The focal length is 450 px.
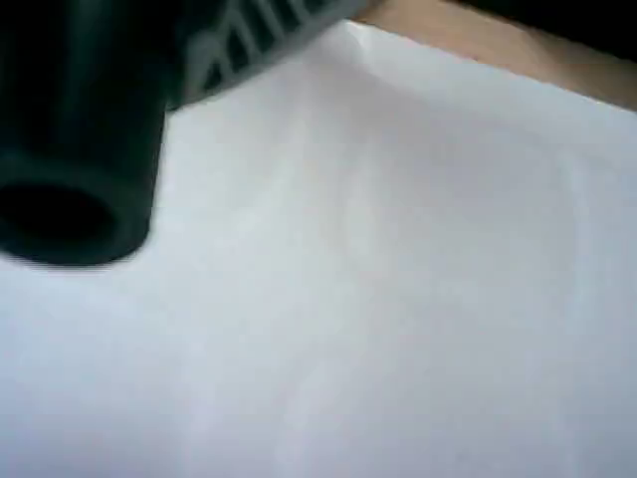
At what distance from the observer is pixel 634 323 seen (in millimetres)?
221

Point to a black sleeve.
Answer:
[75, 158]
